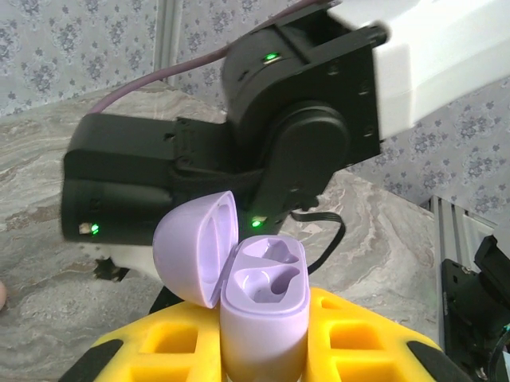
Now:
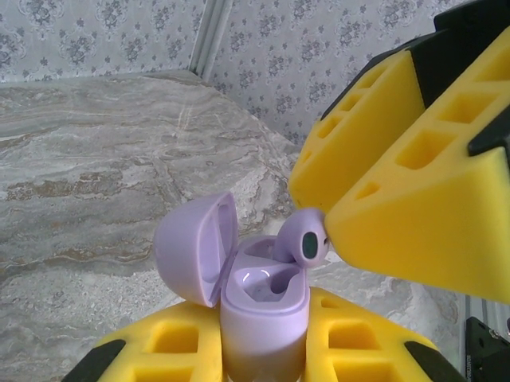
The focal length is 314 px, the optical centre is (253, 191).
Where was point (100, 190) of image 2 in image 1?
hidden
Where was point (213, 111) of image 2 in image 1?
[183, 114]
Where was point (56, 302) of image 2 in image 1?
[70, 309]
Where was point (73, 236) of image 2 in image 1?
[74, 252]
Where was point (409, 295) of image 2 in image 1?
[388, 250]
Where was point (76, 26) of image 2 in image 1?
[35, 56]
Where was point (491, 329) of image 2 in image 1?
[463, 266]
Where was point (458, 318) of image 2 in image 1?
[434, 262]
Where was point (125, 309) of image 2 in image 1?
[132, 306]
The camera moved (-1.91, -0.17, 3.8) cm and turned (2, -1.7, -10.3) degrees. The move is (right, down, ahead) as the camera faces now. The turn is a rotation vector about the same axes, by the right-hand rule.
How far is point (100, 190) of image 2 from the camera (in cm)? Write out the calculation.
Same point in image 1: hidden, so can't triangulate
Depth ≈ 37.0 cm
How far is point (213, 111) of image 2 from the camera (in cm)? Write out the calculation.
Same point in image 1: (183, 114)
Lens distortion: small
Corrected for the turn = (183, 114) rotated by (-2, 1.7, 10.3) degrees = (207, 116)
Shift in x = 207 - 213 = -6 px, too small to triangulate
Depth ≈ 63.3 cm
